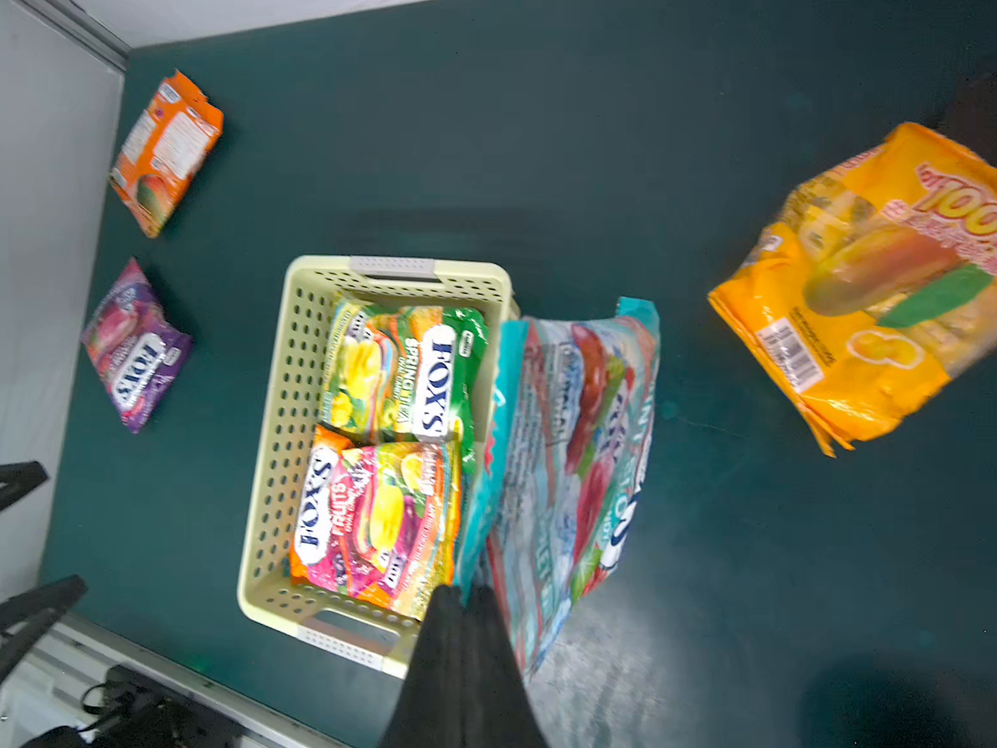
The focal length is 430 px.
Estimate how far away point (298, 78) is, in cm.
54.0
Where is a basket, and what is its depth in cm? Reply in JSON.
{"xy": [360, 621], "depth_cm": 37.2}
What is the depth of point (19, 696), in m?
0.569
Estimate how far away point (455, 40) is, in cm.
47.1
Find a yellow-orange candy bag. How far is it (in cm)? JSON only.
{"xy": [901, 266], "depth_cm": 28.3}
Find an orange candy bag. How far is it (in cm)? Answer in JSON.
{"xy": [176, 131], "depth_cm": 55.8}
